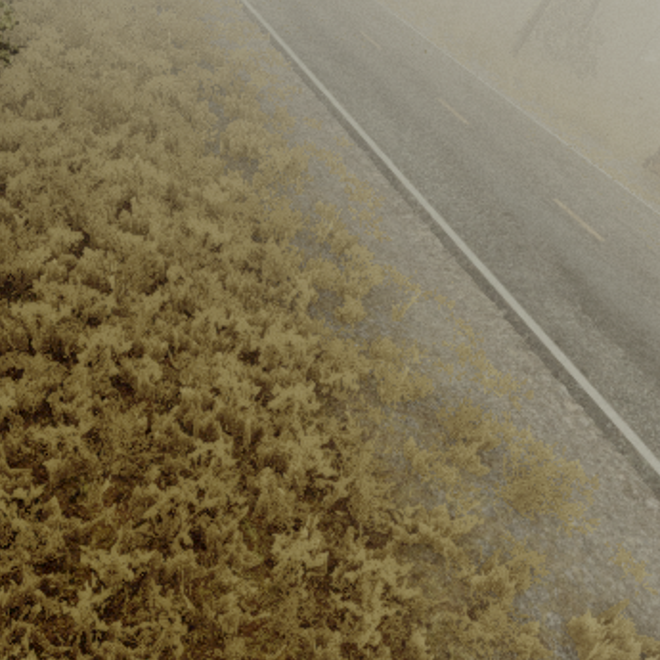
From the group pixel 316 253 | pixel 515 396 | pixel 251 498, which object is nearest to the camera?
pixel 251 498

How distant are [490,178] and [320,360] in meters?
7.62

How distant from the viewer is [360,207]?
1105 cm

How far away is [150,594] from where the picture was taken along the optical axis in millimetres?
4655

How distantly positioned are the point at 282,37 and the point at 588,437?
1379 centimetres

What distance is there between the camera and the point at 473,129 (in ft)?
51.3

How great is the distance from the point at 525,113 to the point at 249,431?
16.0 meters

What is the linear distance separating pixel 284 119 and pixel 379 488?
9092 millimetres

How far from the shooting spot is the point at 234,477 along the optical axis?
241 inches

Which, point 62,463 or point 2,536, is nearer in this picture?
point 2,536

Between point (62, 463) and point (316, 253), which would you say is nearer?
point (62, 463)

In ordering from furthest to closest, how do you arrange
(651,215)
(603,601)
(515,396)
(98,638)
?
(651,215)
(515,396)
(603,601)
(98,638)

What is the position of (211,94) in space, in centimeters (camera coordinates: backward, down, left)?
(-1247, -492, 252)

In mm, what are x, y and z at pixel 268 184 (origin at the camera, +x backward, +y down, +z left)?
(-10578, -2550, 1111)

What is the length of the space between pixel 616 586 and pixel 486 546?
4.60ft

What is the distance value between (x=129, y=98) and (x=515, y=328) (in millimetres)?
7539

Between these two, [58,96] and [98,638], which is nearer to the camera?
[98,638]

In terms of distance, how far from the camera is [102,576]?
4.53 m

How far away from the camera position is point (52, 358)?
638 cm

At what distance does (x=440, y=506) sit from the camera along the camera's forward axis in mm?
6214

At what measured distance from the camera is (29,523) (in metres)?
4.78

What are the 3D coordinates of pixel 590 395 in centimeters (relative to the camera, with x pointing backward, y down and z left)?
(-874, 87, -347)

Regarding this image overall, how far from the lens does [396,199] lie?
38.4ft
